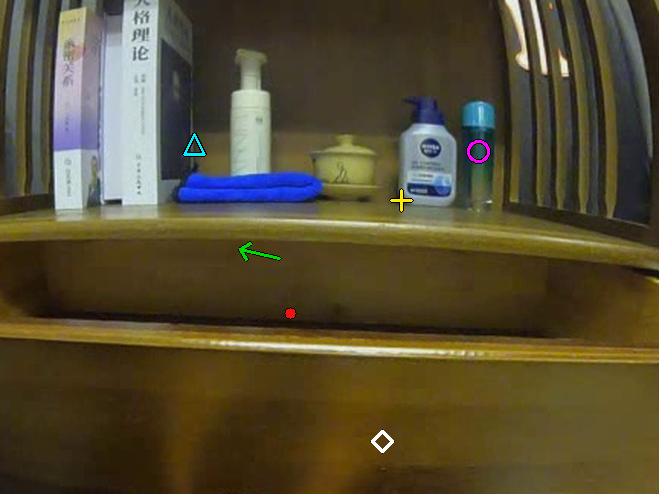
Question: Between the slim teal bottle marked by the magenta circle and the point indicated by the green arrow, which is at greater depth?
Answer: slim teal bottle marked by the magenta circle

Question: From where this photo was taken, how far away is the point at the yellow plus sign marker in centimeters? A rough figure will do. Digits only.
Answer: 59

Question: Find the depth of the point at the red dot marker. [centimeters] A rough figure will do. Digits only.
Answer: 43

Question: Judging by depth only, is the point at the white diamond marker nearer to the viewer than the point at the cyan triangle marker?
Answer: yep

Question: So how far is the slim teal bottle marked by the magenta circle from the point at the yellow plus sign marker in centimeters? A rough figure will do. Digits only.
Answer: 12

